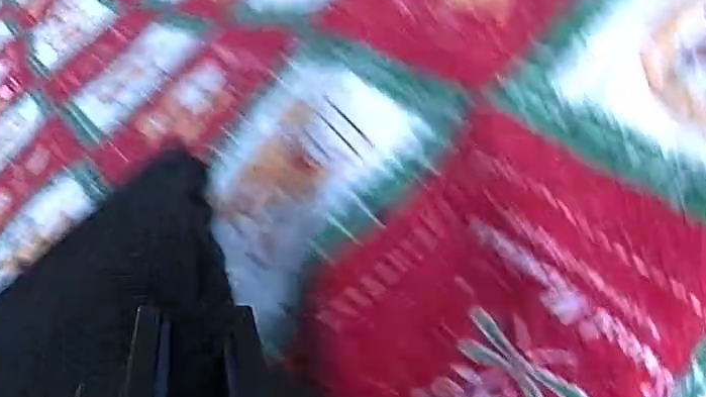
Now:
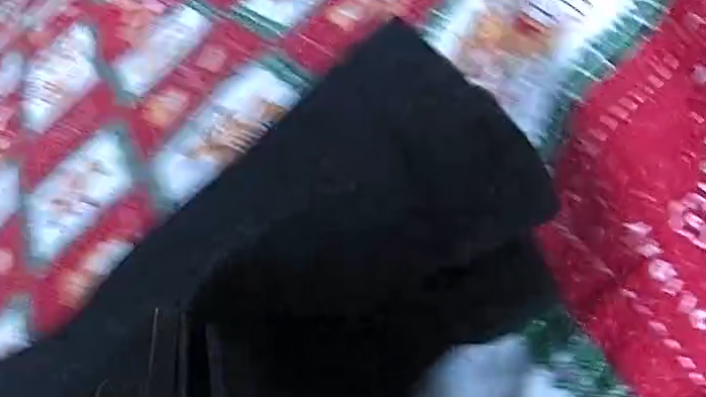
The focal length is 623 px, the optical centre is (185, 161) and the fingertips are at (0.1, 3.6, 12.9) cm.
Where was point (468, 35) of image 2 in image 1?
[250, 164]
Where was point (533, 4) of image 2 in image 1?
[311, 136]
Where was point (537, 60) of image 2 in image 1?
[303, 204]
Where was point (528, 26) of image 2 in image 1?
[303, 161]
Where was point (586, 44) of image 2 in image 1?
[350, 192]
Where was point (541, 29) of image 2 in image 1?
[313, 167]
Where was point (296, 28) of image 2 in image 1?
[110, 136]
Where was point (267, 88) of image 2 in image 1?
[71, 200]
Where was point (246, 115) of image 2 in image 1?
[47, 229]
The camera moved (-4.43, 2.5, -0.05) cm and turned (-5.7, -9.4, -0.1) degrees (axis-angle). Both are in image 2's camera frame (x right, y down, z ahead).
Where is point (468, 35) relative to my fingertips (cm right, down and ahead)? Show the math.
In image 1: (250, 164)
Lens distortion: too large to triangulate
Depth by eye ≈ 19.8 cm
Right of the camera ≈ 9.8 cm
Down from the camera ≈ -4.4 cm
From the fingertips = (right, down, depth) − fingertips = (9.8, -4.4, 19.8) − (0.1, 3.6, 12.9) = (9.7, -8.0, 6.9) cm
Between the fingers? no
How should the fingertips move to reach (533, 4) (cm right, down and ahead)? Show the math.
In image 1: (311, 136)
Lens distortion: too large to triangulate
Depth by eye ≈ 17.1 cm
Right of the camera ≈ 11.1 cm
Down from the camera ≈ -5.0 cm
From the fingertips = (right, down, depth) − fingertips = (11.1, -5.0, 17.1) − (0.1, 3.6, 12.9) = (11.0, -8.6, 4.2) cm
Between the fingers? no
